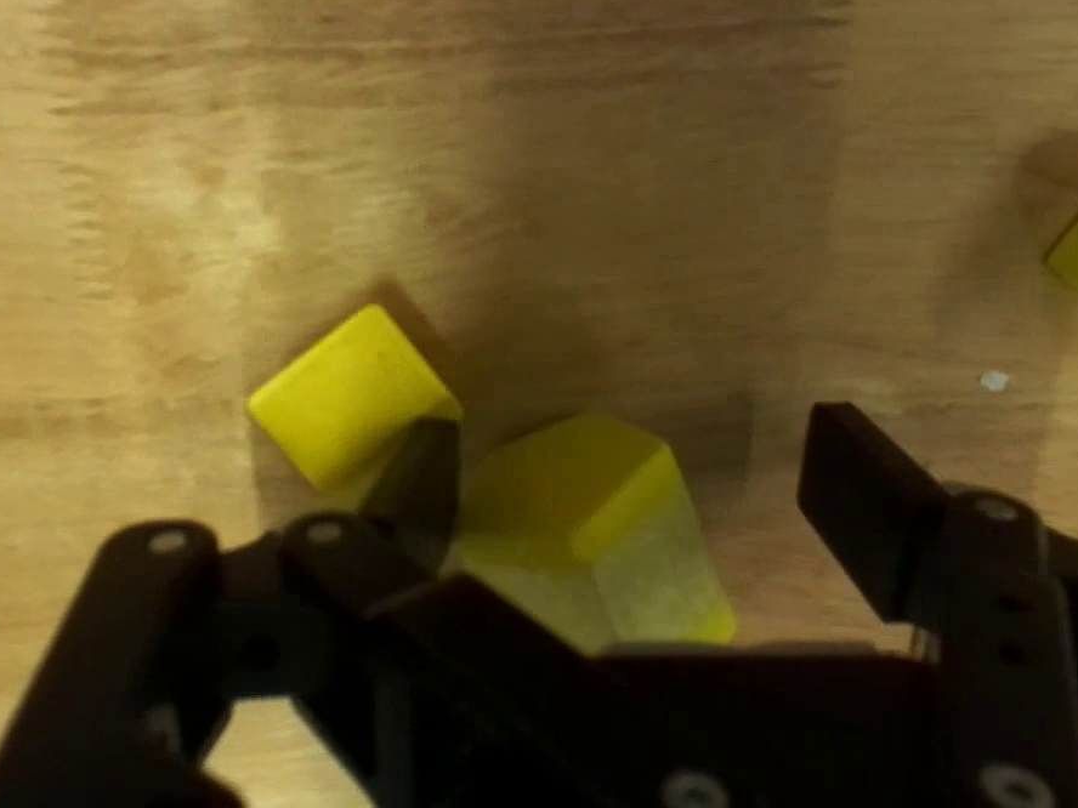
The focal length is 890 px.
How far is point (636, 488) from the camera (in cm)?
14.0
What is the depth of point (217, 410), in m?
0.171
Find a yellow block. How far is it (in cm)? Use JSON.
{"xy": [585, 518], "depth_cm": 13.4}
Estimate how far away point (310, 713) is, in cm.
11.8
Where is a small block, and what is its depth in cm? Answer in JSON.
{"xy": [352, 402], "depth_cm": 15.5}
